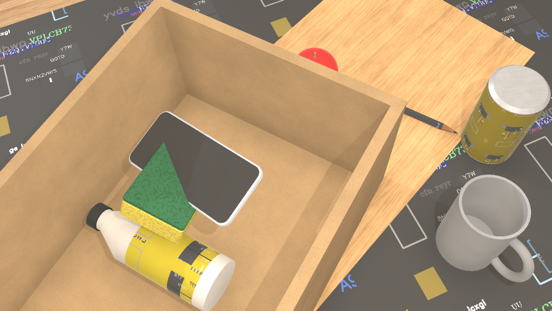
Taking 50in as the threshold, is the can at (504,113) beyond it from the camera?
no
How far from the camera would you say the bottle at (166,258) is in inches?
22.6in
ok so point (517,240) and point (285,2), which one is further away from the camera in this shot
point (285,2)
If I drew a straight line from the phone at (201,167) to the mug at (491,216), how long would it be in inches?
13.2in
